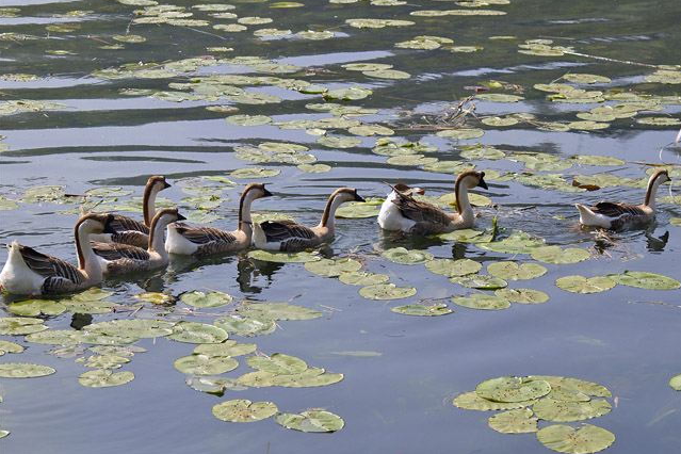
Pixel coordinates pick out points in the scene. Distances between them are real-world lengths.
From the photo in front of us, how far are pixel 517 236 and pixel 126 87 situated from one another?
43.4 ft

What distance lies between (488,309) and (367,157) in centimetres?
962

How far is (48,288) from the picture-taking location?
60.0ft

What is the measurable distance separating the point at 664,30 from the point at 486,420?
95.2ft

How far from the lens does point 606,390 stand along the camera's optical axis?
1503cm

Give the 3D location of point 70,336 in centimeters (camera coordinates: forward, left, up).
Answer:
(1616, 226, -91)

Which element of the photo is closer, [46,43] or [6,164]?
[6,164]

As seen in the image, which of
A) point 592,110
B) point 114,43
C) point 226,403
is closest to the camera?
point 226,403

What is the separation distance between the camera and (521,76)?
35.0m

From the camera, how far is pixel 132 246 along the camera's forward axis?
2033cm

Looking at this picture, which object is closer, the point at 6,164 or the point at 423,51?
the point at 6,164

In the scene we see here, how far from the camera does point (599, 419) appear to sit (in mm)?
14241

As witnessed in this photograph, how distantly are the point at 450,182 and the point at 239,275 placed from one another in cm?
611

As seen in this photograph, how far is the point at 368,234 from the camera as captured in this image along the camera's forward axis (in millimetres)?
22640

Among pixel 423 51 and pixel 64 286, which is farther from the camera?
pixel 423 51

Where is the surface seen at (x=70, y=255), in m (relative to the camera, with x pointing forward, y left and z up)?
(20.77, 2.90, -0.30)

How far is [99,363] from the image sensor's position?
50.1 ft

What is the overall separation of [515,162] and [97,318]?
10.5 m

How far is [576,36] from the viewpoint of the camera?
4097 centimetres

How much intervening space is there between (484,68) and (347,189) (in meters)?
14.3

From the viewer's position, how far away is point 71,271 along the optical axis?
18689 mm

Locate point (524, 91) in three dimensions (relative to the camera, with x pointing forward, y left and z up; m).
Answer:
(32.90, -3.14, 2.32)

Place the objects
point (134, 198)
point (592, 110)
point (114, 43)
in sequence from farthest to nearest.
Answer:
1. point (114, 43)
2. point (592, 110)
3. point (134, 198)
